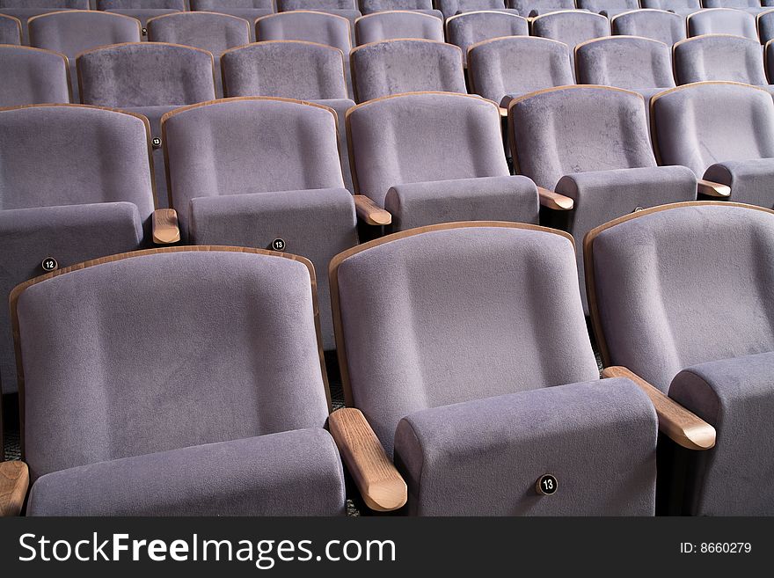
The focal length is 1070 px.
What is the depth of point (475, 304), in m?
1.960
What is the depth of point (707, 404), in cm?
174.2
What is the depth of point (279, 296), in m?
1.850
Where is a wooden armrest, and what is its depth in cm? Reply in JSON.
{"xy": [671, 414], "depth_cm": 175.6}
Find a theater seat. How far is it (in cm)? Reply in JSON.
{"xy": [177, 387], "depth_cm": 181.6}
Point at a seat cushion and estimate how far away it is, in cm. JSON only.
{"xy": [204, 479], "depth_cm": 152.8}
